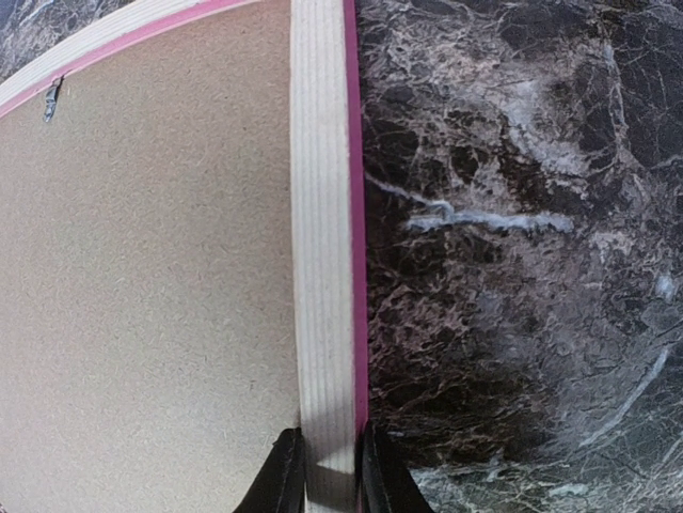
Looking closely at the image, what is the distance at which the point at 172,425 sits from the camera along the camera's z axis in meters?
0.12

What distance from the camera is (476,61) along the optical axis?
8.9cm

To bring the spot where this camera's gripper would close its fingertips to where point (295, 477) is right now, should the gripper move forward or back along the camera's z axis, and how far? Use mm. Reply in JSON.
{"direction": "back", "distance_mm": 26}

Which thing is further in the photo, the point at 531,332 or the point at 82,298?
the point at 82,298

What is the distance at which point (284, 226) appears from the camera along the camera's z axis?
10.1 cm

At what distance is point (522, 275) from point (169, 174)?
0.365 ft

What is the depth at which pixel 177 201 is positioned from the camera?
0.11m

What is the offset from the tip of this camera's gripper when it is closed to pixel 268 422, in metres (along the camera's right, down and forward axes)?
(-0.020, 0.000, 0.012)

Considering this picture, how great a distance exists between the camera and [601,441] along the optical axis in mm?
84

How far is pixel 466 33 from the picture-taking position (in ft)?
0.29

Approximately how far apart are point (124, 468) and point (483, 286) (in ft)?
0.53

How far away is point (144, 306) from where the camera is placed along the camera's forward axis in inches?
4.51

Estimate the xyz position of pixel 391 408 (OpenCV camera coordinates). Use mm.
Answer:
(17, 45, 101)

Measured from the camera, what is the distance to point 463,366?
0.10m

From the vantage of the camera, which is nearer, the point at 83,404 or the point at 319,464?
the point at 319,464

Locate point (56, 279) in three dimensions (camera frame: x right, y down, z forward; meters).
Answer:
(-0.119, 0.010, 0.127)

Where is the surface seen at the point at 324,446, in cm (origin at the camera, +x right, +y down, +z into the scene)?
(-0.2, 5.1, 8.9)

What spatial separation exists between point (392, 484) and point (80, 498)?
7.57 inches

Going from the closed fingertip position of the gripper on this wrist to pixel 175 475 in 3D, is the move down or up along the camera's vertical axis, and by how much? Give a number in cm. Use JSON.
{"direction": "down", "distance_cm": 3.4}

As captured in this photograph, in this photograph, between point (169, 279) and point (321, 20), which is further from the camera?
point (169, 279)

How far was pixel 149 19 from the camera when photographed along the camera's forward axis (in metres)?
0.11

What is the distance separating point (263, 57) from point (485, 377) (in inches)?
4.56

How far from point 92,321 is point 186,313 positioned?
5.0 centimetres

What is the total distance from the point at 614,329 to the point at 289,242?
99 mm

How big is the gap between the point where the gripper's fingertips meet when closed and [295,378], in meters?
0.02
